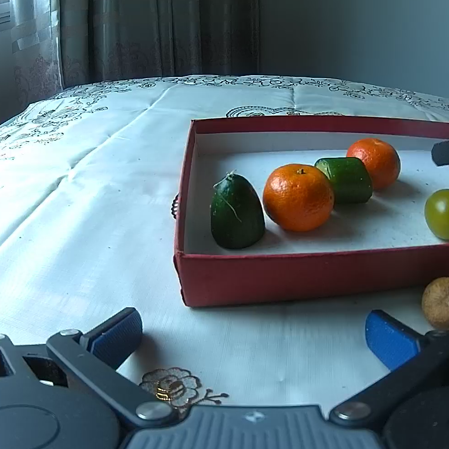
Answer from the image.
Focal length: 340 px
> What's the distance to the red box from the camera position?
147 mm
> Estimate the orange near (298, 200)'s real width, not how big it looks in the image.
43 mm
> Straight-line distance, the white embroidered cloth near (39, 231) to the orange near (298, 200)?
179 mm
